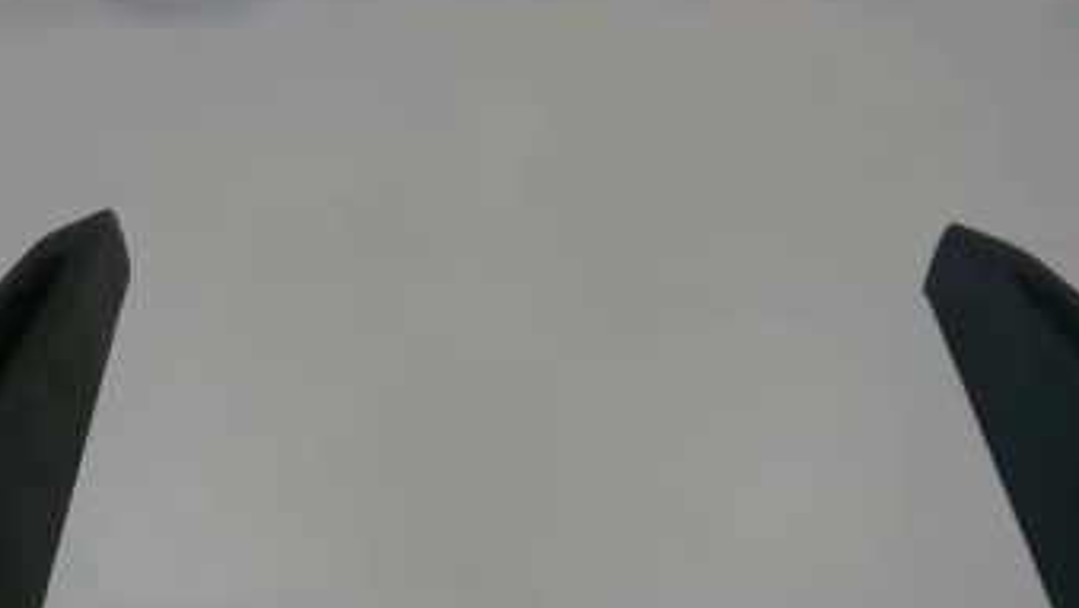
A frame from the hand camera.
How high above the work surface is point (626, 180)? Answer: 0.0 inches.
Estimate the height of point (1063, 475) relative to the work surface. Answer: 5.7 inches.
